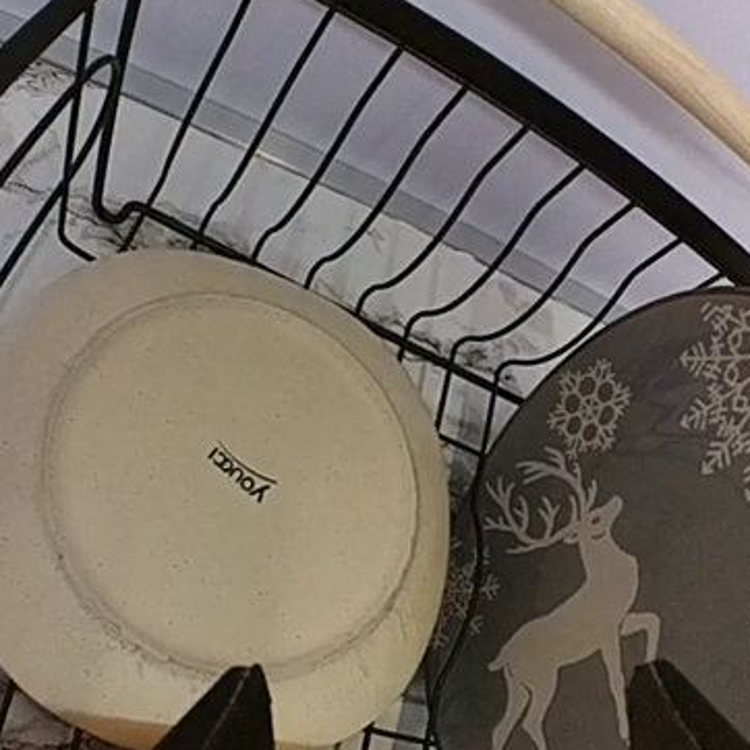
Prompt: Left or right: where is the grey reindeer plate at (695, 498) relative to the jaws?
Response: right

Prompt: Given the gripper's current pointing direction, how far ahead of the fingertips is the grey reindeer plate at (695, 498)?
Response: approx. 11.6cm

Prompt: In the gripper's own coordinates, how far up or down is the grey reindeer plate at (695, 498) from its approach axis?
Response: 5.2cm down

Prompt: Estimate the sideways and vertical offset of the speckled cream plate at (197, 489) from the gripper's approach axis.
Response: 8.2cm left and 4.7cm down

